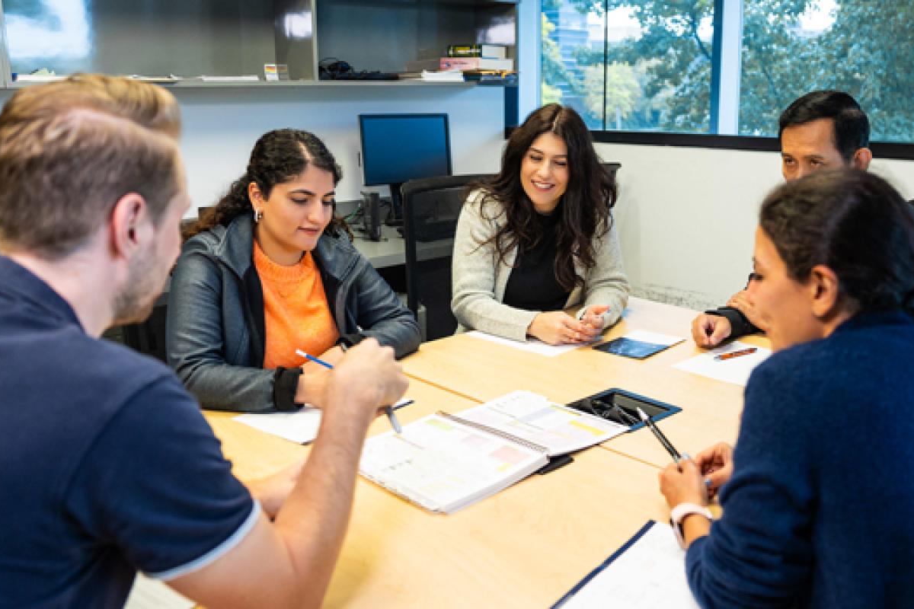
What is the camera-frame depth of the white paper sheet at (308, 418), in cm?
163.3
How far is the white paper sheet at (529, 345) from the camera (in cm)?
214.8
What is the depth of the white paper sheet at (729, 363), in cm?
197.8
